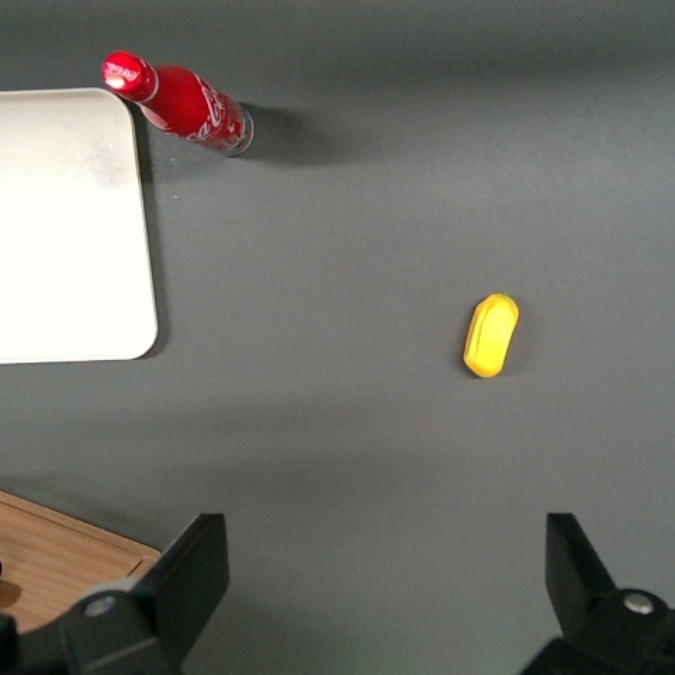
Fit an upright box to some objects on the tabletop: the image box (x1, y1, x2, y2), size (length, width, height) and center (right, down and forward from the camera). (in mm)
1. red soda bottle: [103, 51, 253, 156]; [49, 46, 183]; [-110, -182, 461] mm
2. yellow plastic object: [464, 294, 519, 378]; [80, 40, 46]; [148, -4, 523] mm

